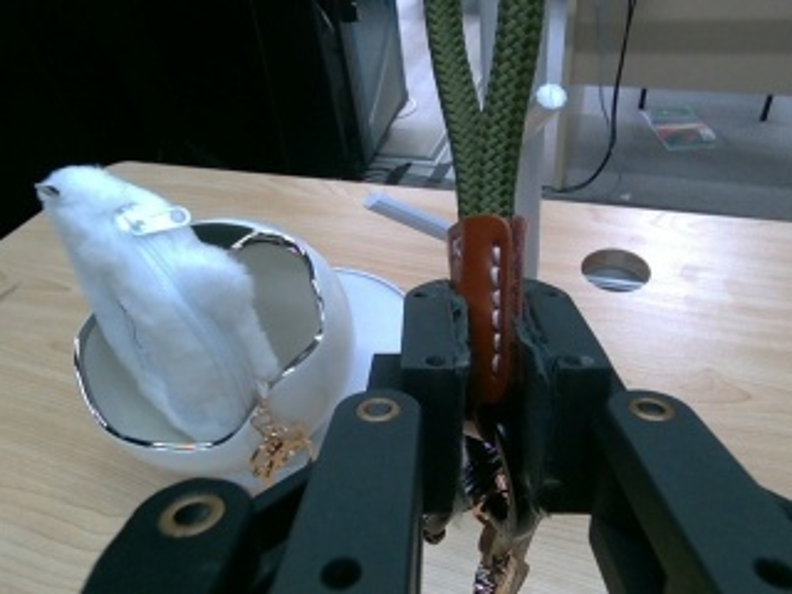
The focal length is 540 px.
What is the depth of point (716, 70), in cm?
130.1
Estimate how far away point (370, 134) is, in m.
1.69
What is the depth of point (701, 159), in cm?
167.8
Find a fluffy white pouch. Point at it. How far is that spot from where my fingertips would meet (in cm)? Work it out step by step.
Where the fingertips would meet: at (481, 328), depth ≈ 11.2 cm
Fluffy white pouch: at (169, 290), depth ≈ 19.4 cm
Ahead = object depth - fingertip depth = 19.4 - 11.2 = 8.2 cm
Right of the fingertips ≈ -10.6 cm
Down from the fingertips ≈ -0.9 cm
Distance = √(ahead² + right² + down²) = √(8.2² + (-10.6)² + (-0.9)²) = 13.4 cm
